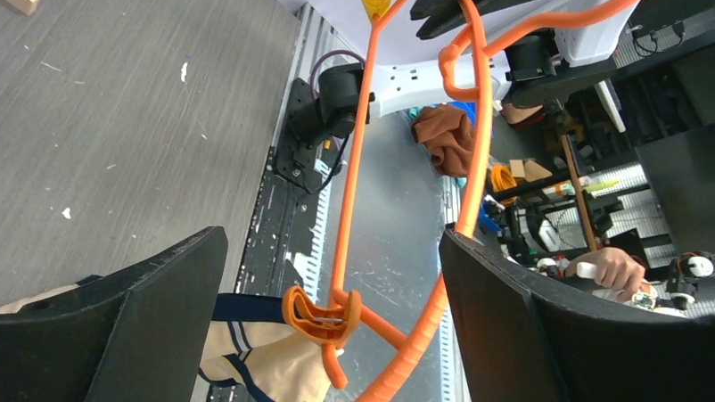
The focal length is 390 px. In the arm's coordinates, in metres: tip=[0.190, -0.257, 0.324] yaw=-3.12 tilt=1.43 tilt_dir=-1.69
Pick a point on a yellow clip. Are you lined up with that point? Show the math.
Yellow clip: at (374, 1)
Where the gripper would land if it went straight down: (88, 328)
Error right in the image ≈ 0.069 m
Error up in the image ≈ 0.234 m
Image right, in the arm's axes = (cos(yaw), sin(yaw)) = (cos(-3.12), sin(-3.12)) = (-1.000, -0.022)
Image up, in the arm's axes = (-sin(yaw), cos(yaw)) = (0.022, -1.000)
Move = error right · image right + error up · image up = 0.069 · (-1.000, -0.022) + 0.234 · (0.022, -1.000) = (-0.064, -0.236) m
Goal = tip + move = (0.190, -0.257) + (-0.064, -0.236) = (0.126, -0.493) m
Length of the move = √((-0.064)² + (-0.236)²) = 0.245 m
Lined up (within 0.02 m)? 0.245 ≥ 0.02, so no
